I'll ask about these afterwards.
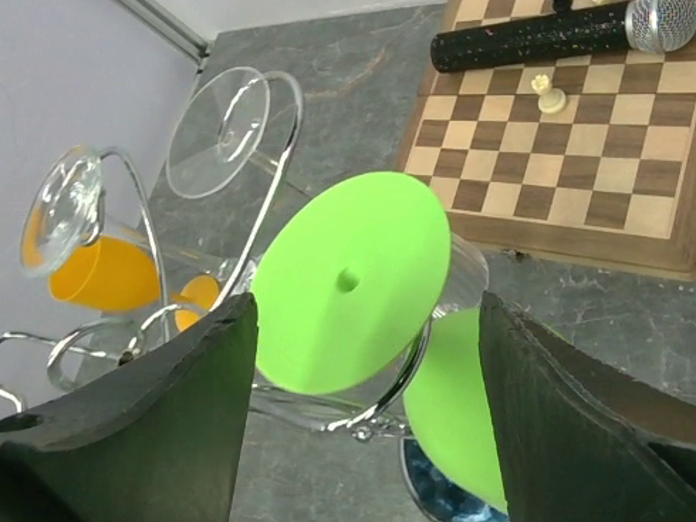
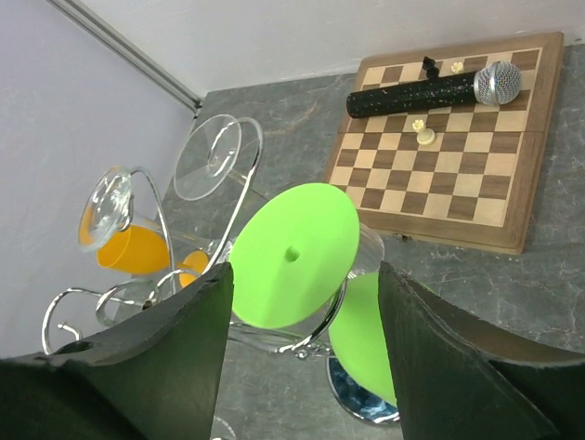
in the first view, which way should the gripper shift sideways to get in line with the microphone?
Right

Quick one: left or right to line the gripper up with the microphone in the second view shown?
Right

